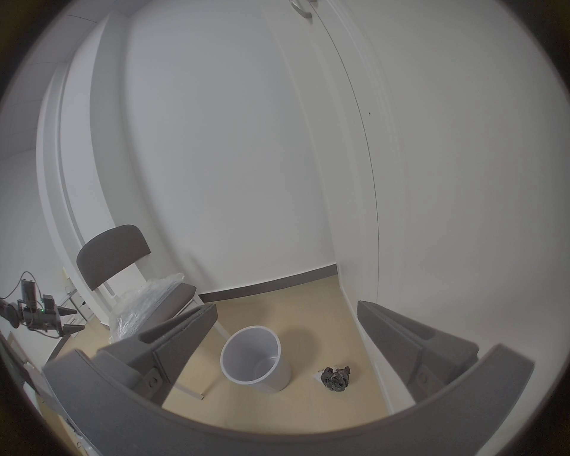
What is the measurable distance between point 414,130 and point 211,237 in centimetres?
98.6

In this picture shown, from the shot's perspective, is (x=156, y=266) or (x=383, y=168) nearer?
(x=383, y=168)

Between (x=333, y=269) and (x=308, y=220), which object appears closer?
(x=308, y=220)

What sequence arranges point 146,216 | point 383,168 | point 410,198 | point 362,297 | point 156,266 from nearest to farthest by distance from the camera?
point 410,198 < point 383,168 < point 362,297 < point 156,266 < point 146,216

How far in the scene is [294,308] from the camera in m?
0.851

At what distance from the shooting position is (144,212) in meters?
0.777

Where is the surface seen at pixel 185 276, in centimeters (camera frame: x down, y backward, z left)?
(36.0, -99.1, 74.6)

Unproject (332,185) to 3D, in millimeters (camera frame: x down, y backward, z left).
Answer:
(-125, -430, -138)

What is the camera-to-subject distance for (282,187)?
31.29 inches

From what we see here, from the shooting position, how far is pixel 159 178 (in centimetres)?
74.5

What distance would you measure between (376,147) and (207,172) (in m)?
0.821

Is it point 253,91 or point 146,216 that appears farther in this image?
point 146,216

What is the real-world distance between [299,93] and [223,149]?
48.7cm

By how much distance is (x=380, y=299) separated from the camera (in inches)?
11.03

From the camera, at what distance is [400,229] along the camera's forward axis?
0.568ft

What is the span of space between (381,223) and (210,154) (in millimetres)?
840

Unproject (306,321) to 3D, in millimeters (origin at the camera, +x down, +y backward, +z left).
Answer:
(498, -744, -110)

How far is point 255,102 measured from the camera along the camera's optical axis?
63.0 cm

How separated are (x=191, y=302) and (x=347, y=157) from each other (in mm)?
708

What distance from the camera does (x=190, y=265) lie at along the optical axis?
96.0cm

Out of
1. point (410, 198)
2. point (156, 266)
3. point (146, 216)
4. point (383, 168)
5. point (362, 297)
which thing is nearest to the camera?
point (410, 198)

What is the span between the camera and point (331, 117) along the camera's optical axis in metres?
0.264

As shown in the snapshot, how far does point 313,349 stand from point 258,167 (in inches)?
36.47
